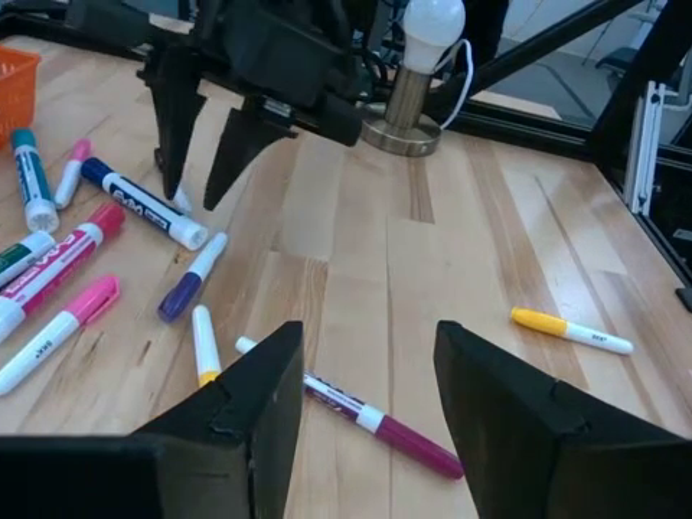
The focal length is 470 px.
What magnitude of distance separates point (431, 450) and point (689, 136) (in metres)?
3.064

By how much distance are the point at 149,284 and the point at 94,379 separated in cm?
7.2

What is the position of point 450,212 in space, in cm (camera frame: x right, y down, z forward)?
(9.5, -4.3, 43.2)

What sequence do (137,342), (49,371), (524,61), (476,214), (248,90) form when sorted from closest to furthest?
(49,371) → (137,342) → (248,90) → (476,214) → (524,61)

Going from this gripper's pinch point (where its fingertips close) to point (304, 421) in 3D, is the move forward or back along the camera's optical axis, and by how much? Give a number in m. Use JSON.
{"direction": "forward", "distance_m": 0.131}

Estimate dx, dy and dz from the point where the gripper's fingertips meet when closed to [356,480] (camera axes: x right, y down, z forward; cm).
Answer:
(-0.1, 8.6, 11.3)

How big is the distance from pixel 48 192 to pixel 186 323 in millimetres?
146

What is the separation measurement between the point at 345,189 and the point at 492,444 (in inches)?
14.13

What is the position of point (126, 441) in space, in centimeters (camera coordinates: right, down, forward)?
(-1.7, 1.4, 3.5)

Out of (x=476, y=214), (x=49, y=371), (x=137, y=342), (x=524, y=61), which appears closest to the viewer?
(x=49, y=371)

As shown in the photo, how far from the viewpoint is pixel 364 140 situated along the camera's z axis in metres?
0.508

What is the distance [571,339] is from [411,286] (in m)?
0.118

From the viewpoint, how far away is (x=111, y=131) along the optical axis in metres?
0.414

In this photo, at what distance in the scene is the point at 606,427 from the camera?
0.202 feet

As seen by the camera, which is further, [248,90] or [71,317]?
[248,90]

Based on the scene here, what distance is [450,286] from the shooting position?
351 mm

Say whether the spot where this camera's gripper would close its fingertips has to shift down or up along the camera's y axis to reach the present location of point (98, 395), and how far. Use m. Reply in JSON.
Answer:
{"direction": "down", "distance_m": 0.047}

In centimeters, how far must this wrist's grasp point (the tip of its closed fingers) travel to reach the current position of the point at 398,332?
19.8

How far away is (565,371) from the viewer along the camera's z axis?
1.016 feet

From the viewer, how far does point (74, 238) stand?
0.281 meters

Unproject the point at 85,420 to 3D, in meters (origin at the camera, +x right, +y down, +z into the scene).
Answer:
(-0.123, 0.076, 0.215)

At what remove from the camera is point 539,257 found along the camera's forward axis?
1.334 feet

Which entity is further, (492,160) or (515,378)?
(492,160)

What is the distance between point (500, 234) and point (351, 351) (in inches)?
8.23

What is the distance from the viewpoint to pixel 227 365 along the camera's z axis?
0.256 m

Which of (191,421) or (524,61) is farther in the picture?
(524,61)

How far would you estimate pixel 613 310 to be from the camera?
0.371 metres
